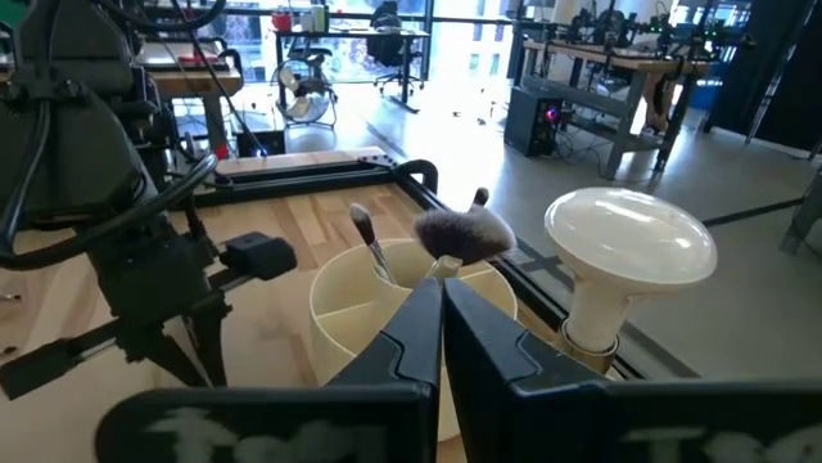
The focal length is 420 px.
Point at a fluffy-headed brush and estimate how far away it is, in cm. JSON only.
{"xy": [465, 234], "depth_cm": 25.8}
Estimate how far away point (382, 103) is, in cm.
439.0
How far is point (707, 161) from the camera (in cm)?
345.8
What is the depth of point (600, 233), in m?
0.233
